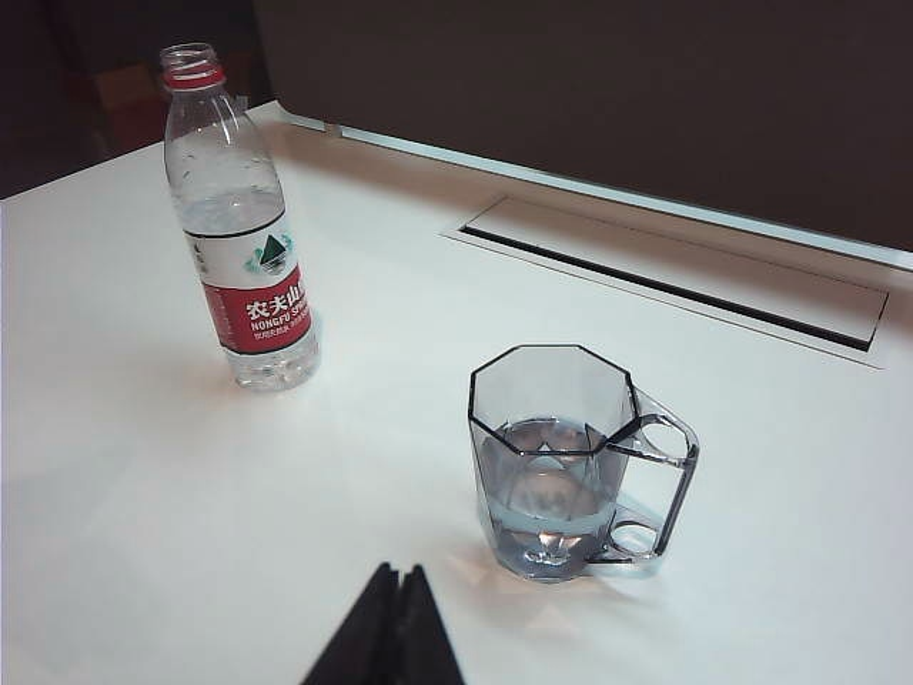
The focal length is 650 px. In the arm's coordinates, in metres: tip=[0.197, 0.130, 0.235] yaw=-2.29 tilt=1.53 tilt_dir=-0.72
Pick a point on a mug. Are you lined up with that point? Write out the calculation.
Mug: at (559, 417)
Going straight down, the gripper lands: below the picture
Error right in the picture ≈ 0.055 m
Error up in the picture ≈ 0.213 m
Picture right, in the arm's axes = (cos(yaw), sin(yaw)) = (cos(-2.29), sin(-2.29)) = (-0.659, -0.752)
Picture up, in the arm's axes = (-sin(yaw), cos(yaw)) = (0.752, -0.659)
Move = error right × picture right + error up × picture up = 0.055 × (-0.659, -0.752) + 0.213 × (0.752, -0.659) = (0.124, -0.182) m
Target = tip + move = (0.197, 0.130) + (0.124, -0.182) = (0.321, -0.052) m
Length of the move = √(0.124² + (-0.182)²) = 0.220 m
Lined up (within 0.02 m)? 0.220 ≥ 0.02, so no
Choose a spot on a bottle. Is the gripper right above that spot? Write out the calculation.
Bottle: at (226, 191)
Going straight down, the gripper lands: below the picture
Error right in the picture ≈ -0.140 m
Error up in the picture ≈ 0.309 m
Picture right, in the arm's axes = (cos(yaw), sin(yaw)) = (cos(-2.29), sin(-2.29)) = (-0.659, -0.752)
Picture up, in the arm's axes = (-sin(yaw), cos(yaw)) = (0.752, -0.659)
Move = error right × picture right + error up × picture up = -0.140 × (-0.659, -0.752) + 0.309 × (0.752, -0.659) = (0.325, -0.098) m
Target = tip + move = (0.197, 0.130) + (0.325, -0.098) = (0.522, 0.032) m
Length of the move = √(0.325² + (-0.098)²) = 0.339 m
Lined up (within 0.02 m)? 0.339 ≥ 0.02, so no
